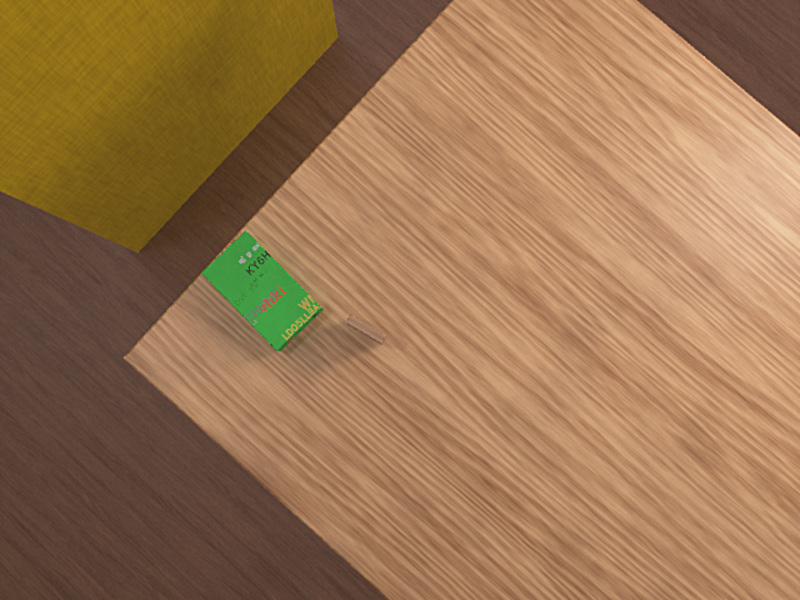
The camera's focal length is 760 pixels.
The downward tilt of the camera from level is 85°.
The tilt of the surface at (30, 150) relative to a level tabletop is 90°.
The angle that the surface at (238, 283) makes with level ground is 0°.
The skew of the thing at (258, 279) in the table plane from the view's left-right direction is 46°.
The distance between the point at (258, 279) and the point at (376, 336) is 126 mm.
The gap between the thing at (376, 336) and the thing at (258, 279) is 28 mm.
